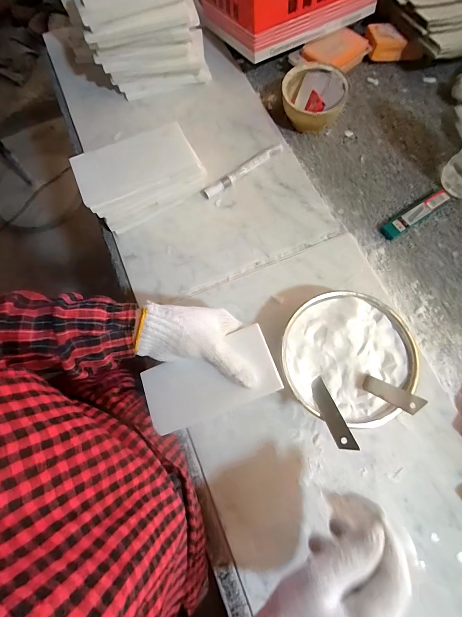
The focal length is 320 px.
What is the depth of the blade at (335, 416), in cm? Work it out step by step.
Edge pixels: (314, 380), (353, 451)
Actual span ≈ 8.2 cm
Apparent span = √((353 − 314)² + (451 − 380)²) = 81 px
Depth = focal length × actual span / apparent span = 320 × 8.2 / 81 = 32.4 cm
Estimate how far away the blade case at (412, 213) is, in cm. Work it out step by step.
Edge pixels: (382, 235), (446, 192)
Actual span ≈ 11.3 cm
Apparent span = √((446 − 382)² + (235 − 192)²) = 77 px
Depth = focal length × actual span / apparent span = 320 × 11.3 / 77 = 47.0 cm
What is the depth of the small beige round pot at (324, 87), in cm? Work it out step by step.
Edge pixels: (313, 62), (313, 132)
Actual span ≈ 11.2 cm
Apparent span = 132 − 62 = 70 px
Depth = focal length × actual span / apparent span = 320 × 11.2 / 70 = 51.2 cm
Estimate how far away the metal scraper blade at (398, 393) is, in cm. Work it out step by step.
Edge pixels: (362, 379), (422, 408)
Actual span ≈ 6.7 cm
Apparent span = √((422 − 362)² + (408 − 379)²) = 67 px
Depth = focal length × actual span / apparent span = 320 × 6.7 / 67 = 32.0 cm
